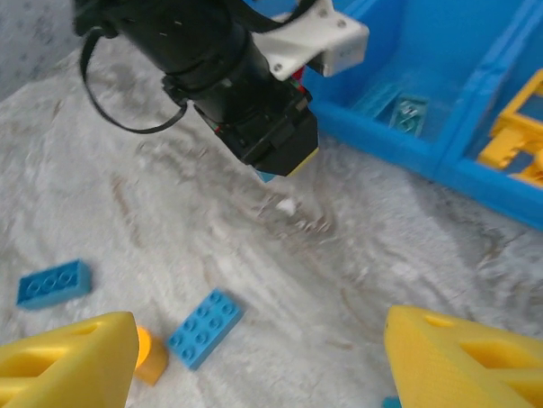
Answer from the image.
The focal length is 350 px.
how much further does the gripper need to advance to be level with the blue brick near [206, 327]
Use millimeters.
The blue brick near [206, 327] is 154 millimeters ahead.
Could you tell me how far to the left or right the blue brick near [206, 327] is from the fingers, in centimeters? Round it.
Close to 4 centimeters to the left.
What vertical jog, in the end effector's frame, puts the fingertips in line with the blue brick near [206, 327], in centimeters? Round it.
You'd move 16 centimeters down.
